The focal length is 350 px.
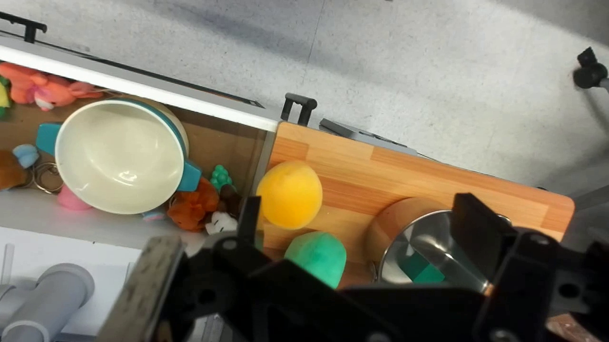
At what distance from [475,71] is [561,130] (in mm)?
372

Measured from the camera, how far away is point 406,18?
36.22 inches

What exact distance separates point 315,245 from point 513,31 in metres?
0.986

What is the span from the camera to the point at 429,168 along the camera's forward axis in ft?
1.302

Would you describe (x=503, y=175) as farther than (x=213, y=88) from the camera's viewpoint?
Yes

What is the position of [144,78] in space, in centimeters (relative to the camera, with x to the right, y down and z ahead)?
(-19.0, -11.1, 41.8)

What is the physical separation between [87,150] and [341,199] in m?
0.289

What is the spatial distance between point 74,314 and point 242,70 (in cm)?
65.3

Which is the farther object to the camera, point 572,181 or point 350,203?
point 572,181

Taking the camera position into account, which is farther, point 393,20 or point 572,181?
point 572,181

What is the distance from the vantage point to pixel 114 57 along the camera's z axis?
812 millimetres

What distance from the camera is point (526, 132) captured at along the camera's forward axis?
1074 millimetres

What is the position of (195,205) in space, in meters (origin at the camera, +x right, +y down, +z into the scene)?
(-0.125, 0.040, 0.403)

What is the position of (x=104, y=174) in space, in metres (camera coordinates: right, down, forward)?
(-0.230, 0.004, 0.403)

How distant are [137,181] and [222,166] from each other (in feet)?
0.328

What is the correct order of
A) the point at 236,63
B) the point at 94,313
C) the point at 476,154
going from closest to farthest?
the point at 94,313, the point at 236,63, the point at 476,154

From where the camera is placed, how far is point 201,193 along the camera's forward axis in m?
0.405

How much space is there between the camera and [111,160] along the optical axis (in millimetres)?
408

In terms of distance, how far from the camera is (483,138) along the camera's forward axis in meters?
1.050

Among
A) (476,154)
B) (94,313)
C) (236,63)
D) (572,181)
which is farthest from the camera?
(572,181)

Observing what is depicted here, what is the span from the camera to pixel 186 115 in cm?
41.3

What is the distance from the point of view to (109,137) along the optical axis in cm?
40.3

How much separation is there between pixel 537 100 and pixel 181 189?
1099 millimetres
